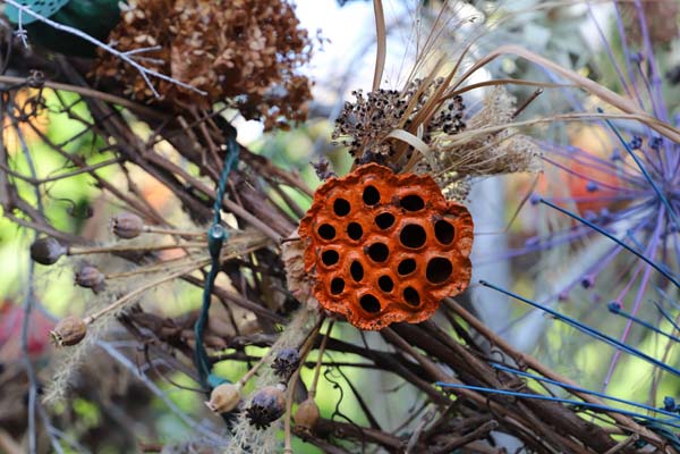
Operator: what is distance between the dried flower stem near (141, 292) and the dark berry cluster near (391, 117)
[millimetres] Reply in plain English.
Robot: The actual distance between the dried flower stem near (141, 292) and the dark berry cluster near (391, 117) is close to 172 millimeters.
Operator: what depth is the spot at pixel (133, 9) at
[millimetres] Reply in plain English.
Robot: Along the camera's viewing axis, the spot at pixel (133, 9) is 665 millimeters out.
Operator: i need the depth for the dark berry cluster near (391, 117)
[millimetres] Reply in plain English.
Robot: The camera is separated from the dark berry cluster near (391, 117) by 577 millimeters.
Operator: The dried flower stem near (141, 292) — depth (millimetres)? Reply in plain English.
Robot: Measured from the camera, the dried flower stem near (141, 292) is 638 millimeters away.
Operator: What's the distance from my viewpoint to the green wire string light near (214, 266) (millimetres)? Reply in plain English.
Robot: Measured from the camera, the green wire string light near (214, 266) is 638 millimeters away.
Operator: Can you tell me whether the spot at pixel (146, 24) or the orange lotus seed pod near (385, 245) is closer to the camera? Reply in plain English.
Robot: Weighing the spot at pixel (146, 24) against the orange lotus seed pod near (385, 245) for camera distance, the nearer is the orange lotus seed pod near (385, 245).
Operator: depth of the dried poppy seed pod near (266, 406)
[millimetres] Reply in plain English.
Robot: Along the camera's viewing axis, the dried poppy seed pod near (266, 406) is 561 millimeters out.
Operator: I'd like the distance from the camera to the spot at pixel (622, 108). [millimetres] Reply in plain English.
Robot: The spot at pixel (622, 108) is at a depth of 512 millimeters.
